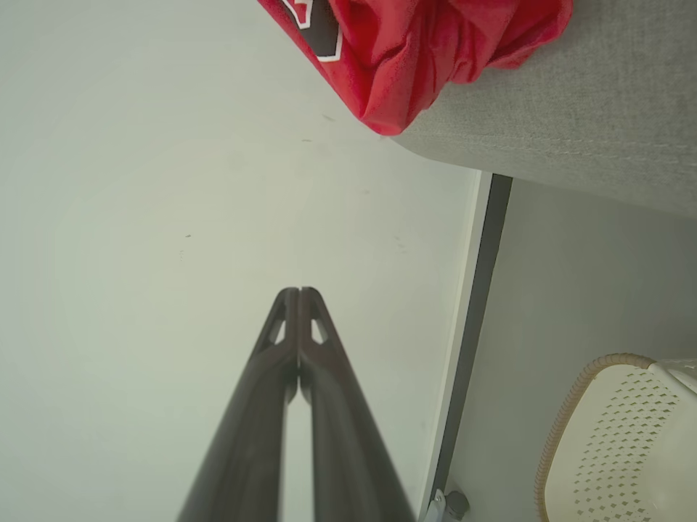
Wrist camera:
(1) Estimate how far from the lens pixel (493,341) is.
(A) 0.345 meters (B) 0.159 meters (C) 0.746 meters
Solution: C
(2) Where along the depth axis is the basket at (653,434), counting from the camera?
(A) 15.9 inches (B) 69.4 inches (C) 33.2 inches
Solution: A
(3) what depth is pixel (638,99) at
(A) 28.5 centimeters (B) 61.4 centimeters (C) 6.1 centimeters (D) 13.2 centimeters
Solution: D
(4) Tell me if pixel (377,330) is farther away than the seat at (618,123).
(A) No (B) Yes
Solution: B
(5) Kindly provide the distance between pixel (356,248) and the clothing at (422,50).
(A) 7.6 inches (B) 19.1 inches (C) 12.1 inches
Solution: B
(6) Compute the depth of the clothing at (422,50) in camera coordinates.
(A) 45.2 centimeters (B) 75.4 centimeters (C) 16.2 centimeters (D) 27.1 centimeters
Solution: C
